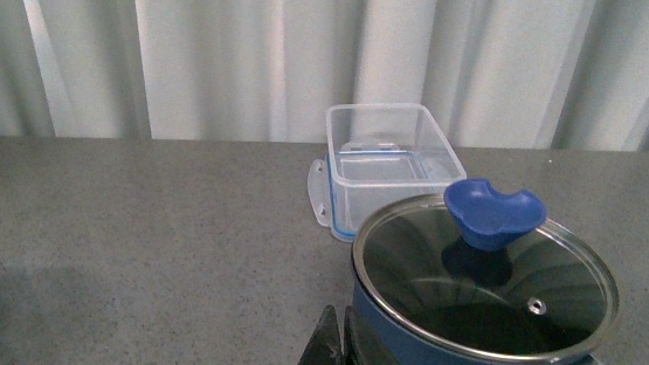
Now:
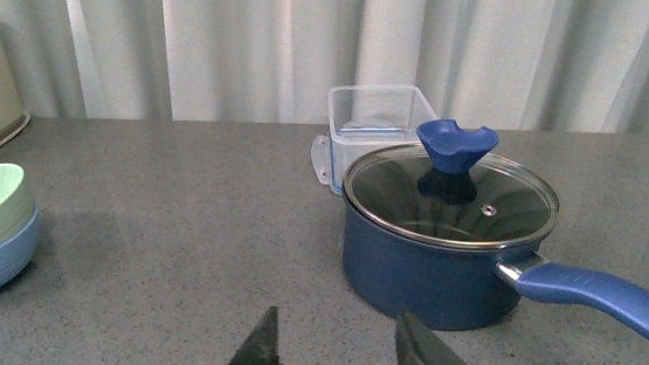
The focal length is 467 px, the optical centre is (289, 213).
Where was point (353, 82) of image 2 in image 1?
[353, 93]
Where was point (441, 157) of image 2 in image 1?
[475, 234]
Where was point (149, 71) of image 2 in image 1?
[123, 85]
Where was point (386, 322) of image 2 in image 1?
out of view
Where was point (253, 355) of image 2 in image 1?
on the gripper
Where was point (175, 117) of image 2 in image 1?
[155, 135]
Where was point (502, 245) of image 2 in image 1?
[555, 357]
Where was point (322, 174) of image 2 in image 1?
[321, 213]
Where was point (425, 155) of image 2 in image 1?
[447, 213]
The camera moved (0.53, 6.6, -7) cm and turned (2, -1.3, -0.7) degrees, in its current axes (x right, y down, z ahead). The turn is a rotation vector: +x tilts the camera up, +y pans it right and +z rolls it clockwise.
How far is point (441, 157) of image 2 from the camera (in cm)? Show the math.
Match in image 1: (475, 234)
Lens distortion: small
Without the rotation = (475, 234) rotated by (-2, 1.3, 0.7) degrees = (487, 253)
Parallax in y = 253 − 157 = 96 px
Pixels from centre = 253 − 213 = 40 px
Depth = (focal length × move down − pixels from centre × move ahead) / parallax = (467 × 6.6 − 40 × (-7)) / 96 = (3082.2 − (-280)) / 96 = 3362.2 / 96 = 35.0 cm
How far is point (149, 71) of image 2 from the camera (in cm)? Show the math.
Match in image 1: (123, 85)
Lens distortion: small
Without the rotation = (123, 85) rotated by (-2, 1.3, 0.7) degrees = (138, 101)
Parallax in y = 101 − 71 = 30 px
Pixels from centre = 101 − 213 = -112 px
Depth = (focal length × move down − pixels from centre × move ahead) / parallax = (467 × 6.6 − (-112) × (-7)) / 30 = (3082.2 − 784) / 30 = 2298.2 / 30 = 76.6 cm
